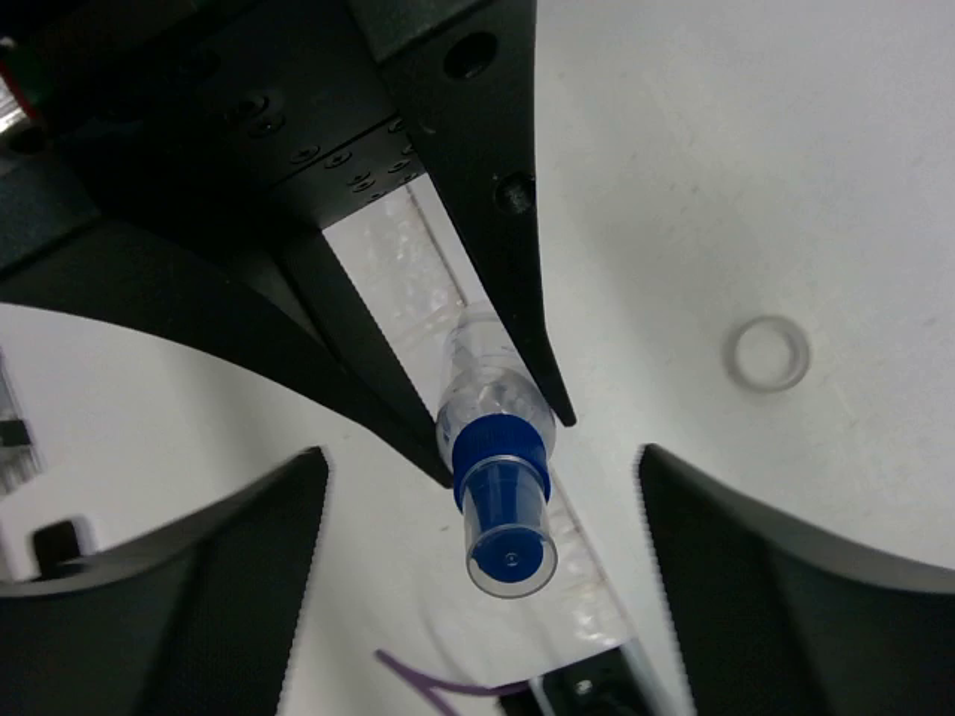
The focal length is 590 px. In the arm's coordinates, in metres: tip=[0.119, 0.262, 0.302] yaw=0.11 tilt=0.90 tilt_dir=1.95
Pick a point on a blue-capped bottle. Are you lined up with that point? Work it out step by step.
Blue-capped bottle: at (496, 418)
Going straight down, the gripper lands at: (483, 437)
Gap right in the image ≈ 0.007 m
Gap up in the image ≈ 0.006 m
Image right, in the arm's axes = (cos(yaw), sin(yaw)) = (cos(0.11), sin(0.11)) = (0.994, 0.110)
Image up, in the arm's axes = (-sin(yaw), cos(yaw)) = (-0.110, 0.994)
Move = gap right × image right + gap up × image up = 0.007 × (0.994, 0.110) + 0.006 × (-0.110, 0.994) = (0.006, 0.007) m
New position = tip + move = (0.119, 0.262) + (0.006, 0.007) = (0.125, 0.269) m
Length of the move = √(0.006² + 0.007²) = 0.009 m
Lined up (within 0.02 m)? 0.009 < 0.02, so yes
